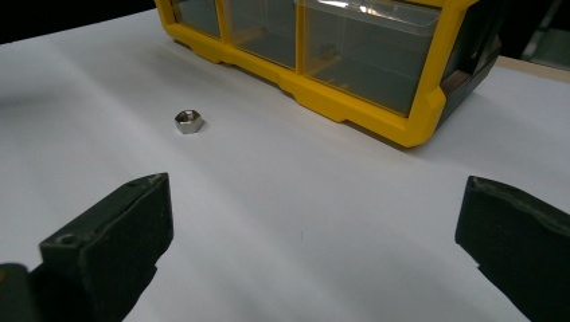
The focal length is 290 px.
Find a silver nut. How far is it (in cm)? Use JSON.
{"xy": [188, 120], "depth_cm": 27.2}
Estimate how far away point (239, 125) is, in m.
0.27
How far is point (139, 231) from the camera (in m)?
0.06
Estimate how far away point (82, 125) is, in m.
0.28
